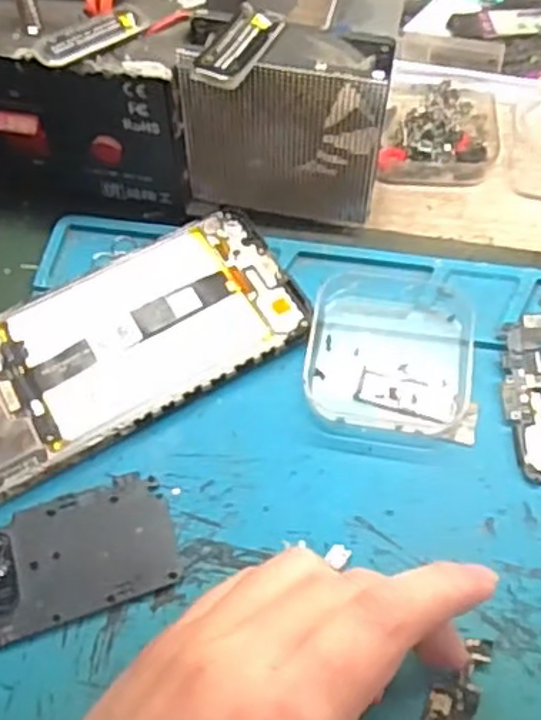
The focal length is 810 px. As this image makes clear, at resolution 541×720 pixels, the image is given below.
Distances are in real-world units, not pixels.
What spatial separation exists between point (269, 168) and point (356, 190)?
0.127ft

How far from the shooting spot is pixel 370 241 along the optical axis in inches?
14.33

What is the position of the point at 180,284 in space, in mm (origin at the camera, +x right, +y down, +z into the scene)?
(-37, -31, 331)

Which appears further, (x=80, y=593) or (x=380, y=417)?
(x=380, y=417)

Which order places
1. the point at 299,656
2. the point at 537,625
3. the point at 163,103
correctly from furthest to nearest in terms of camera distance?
the point at 163,103 > the point at 537,625 > the point at 299,656

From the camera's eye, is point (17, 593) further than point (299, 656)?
Yes

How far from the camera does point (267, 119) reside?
32.1cm

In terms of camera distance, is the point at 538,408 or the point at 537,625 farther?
the point at 538,408

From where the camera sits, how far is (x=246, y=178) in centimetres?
35.0

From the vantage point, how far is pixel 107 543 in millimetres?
292

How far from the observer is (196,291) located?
32.9 cm

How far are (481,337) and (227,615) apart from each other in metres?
0.155

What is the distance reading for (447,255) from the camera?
35.7cm

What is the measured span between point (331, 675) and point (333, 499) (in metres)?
0.097

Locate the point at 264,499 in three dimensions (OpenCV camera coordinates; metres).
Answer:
(-0.002, 0.051, 0.301)

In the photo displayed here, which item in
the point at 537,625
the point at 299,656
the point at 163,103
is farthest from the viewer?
the point at 163,103

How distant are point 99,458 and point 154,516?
32 millimetres

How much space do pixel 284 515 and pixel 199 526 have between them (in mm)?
31

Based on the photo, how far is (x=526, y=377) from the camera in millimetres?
317

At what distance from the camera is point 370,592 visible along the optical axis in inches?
8.85

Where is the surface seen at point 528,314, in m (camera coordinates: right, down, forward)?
(0.108, -0.019, 0.336)

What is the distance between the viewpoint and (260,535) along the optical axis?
0.966 ft

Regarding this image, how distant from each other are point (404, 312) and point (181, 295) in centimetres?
9.1
